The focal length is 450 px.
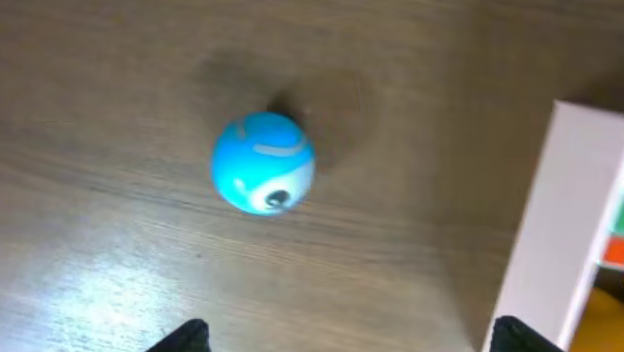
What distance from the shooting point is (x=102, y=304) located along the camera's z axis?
0.365 metres

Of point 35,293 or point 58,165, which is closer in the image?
point 58,165

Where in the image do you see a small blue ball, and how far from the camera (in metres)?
[265,164], 0.245 metres

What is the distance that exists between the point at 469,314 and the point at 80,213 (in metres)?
0.291

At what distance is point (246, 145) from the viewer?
0.806 ft

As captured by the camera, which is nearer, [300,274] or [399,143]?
[399,143]

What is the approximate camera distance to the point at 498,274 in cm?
28.3

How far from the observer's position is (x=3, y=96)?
339mm

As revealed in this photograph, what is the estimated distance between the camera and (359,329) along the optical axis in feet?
1.040

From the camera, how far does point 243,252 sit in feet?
1.061

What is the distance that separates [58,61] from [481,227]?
1.004 feet

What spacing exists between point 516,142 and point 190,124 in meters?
0.211

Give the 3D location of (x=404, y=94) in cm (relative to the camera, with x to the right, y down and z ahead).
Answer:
(5.7, -5.0, 27.1)

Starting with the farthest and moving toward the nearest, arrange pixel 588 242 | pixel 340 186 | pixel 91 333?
pixel 91 333 → pixel 340 186 → pixel 588 242

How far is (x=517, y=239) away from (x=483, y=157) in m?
0.057

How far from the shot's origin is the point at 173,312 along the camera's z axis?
0.351 metres

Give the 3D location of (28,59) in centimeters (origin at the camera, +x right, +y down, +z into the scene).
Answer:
(-19.4, -8.0, 32.8)

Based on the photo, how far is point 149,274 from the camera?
13.66 inches
